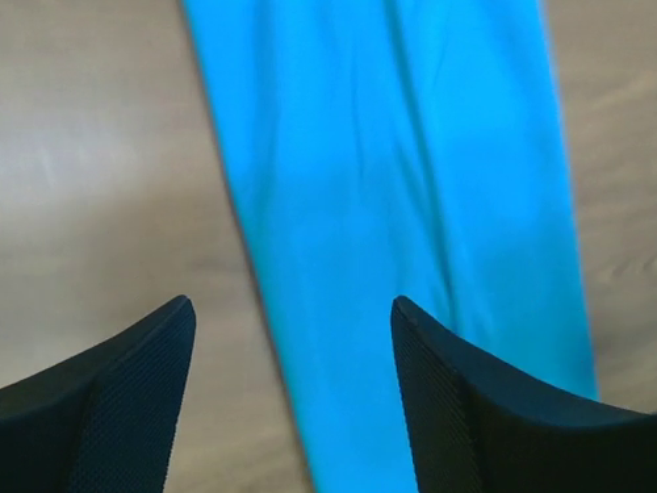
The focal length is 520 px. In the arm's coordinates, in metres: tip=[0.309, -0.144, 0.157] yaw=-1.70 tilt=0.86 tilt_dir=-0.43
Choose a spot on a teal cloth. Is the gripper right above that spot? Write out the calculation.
Teal cloth: at (373, 53)
Spot straight below the gripper: (216, 262)
Offset right in the image ≈ 0.091 m
Offset up in the image ≈ 0.119 m
Image right, in the arm's axes = (cos(yaw), sin(yaw)) = (cos(-1.70), sin(-1.70)) = (-0.129, -0.992)
Image up, in the arm's axes = (-sin(yaw), cos(yaw)) = (0.992, -0.129)
Move = offset right × image right + offset up × image up = 0.091 × (-0.129, -0.992) + 0.119 × (0.992, -0.129) = (0.106, -0.106) m
New position = tip + move = (0.309, -0.144) + (0.106, -0.106) = (0.415, -0.250) m
Distance to move = √(0.106² + (-0.106)²) = 0.150 m
Lined up (within 0.02 m)? 0.150 ≥ 0.02, so no
